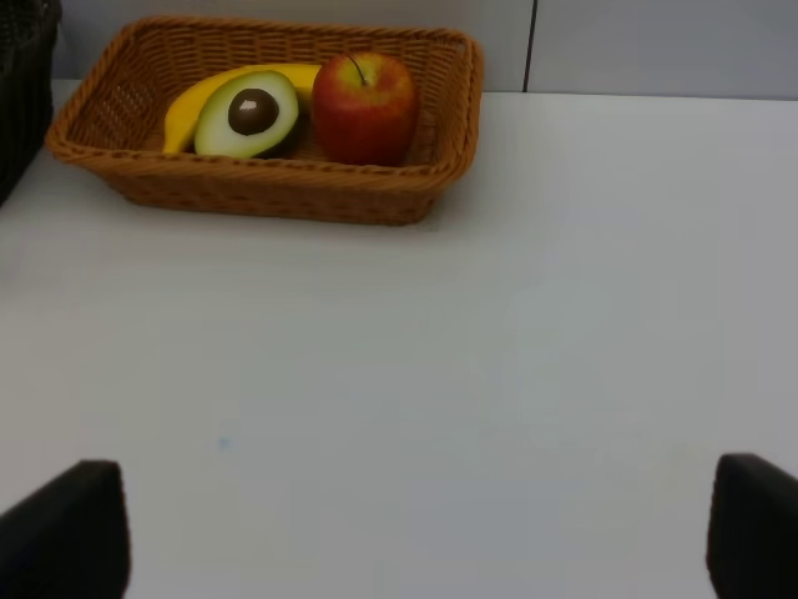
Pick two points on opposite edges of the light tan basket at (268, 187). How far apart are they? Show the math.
Physical size ≈ 30.0 cm
Edge pixels: (60, 110), (477, 130)
Apparent size = √((477 − 60)² + (130 − 110)²) = 417 px
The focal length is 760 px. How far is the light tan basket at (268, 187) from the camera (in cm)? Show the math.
Depth = focal length × physical size / apparent size = 760 × 30.0 / 417 = 54.7 cm
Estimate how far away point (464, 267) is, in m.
0.547
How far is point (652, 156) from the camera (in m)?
0.641
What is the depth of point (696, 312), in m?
0.524
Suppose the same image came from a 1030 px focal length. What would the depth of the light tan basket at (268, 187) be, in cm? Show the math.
Depth = focal length × physical size / apparent size = 1030 × 30.0 / 417 = 74.1 cm
